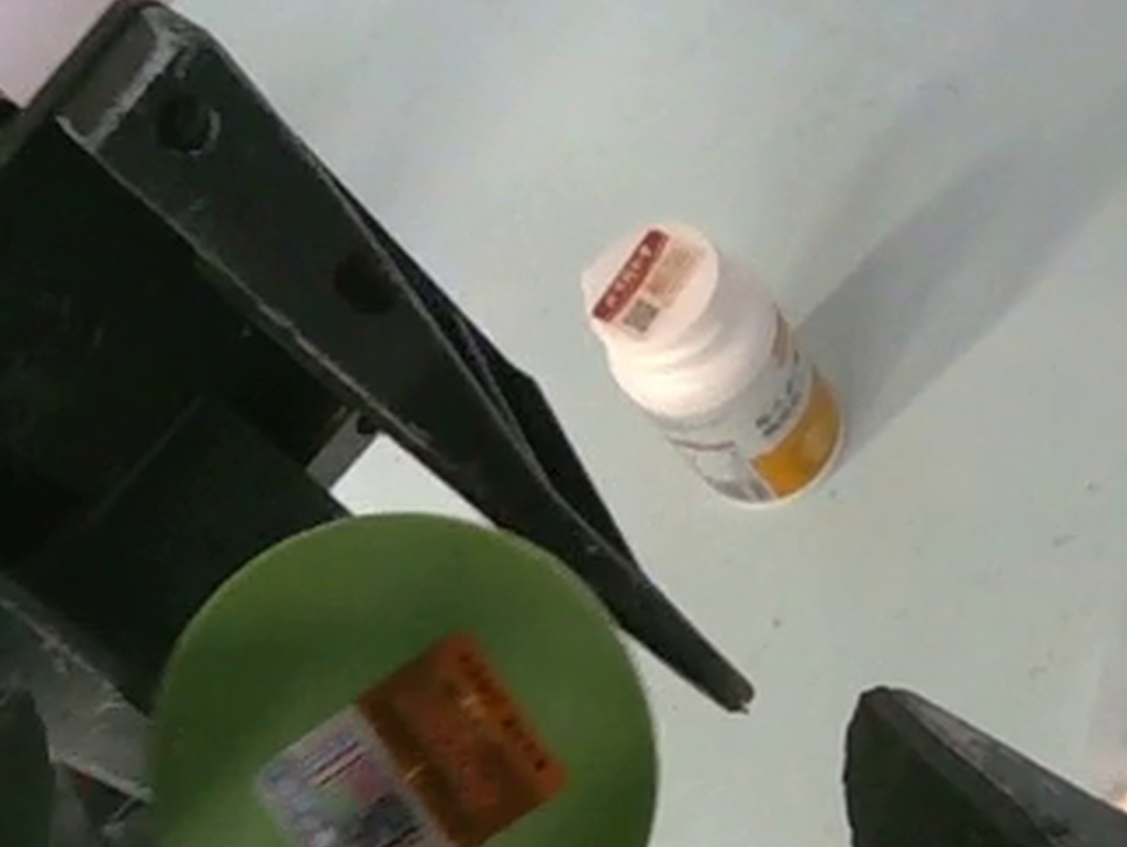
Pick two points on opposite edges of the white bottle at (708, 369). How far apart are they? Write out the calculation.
Actual size ≈ 4.7 cm
Opposite edges: (645, 412), (785, 318)
Apparent size = √((785 − 645)² + (412 − 318)²) = 169 px
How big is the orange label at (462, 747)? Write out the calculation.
Actual size ≈ 1.8 cm
Opposite edges: (406, 663), (513, 823)
Apparent size = √((513 − 406)² + (823 − 663)²) = 192 px
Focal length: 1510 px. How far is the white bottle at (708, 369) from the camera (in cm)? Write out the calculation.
Depth = focal length × actual size ÷ apparent size = 1510 × 4.7 ÷ 169 = 42.0 cm
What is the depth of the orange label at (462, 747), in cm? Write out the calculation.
Depth = focal length × actual size ÷ apparent size = 1510 × 1.8 ÷ 192 = 14.2 cm
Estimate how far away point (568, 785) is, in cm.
14.3
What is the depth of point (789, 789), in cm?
45.0
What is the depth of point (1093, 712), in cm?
40.7
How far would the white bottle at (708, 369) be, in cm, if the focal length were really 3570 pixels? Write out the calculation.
Depth = focal length × actual size ÷ apparent size = 3570 × 4.7 ÷ 169 = 99.3 cm
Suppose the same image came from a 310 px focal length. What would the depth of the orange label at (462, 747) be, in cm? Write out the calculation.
Depth = focal length × actual size ÷ apparent size = 310 × 1.8 ÷ 192 = 2.9 cm
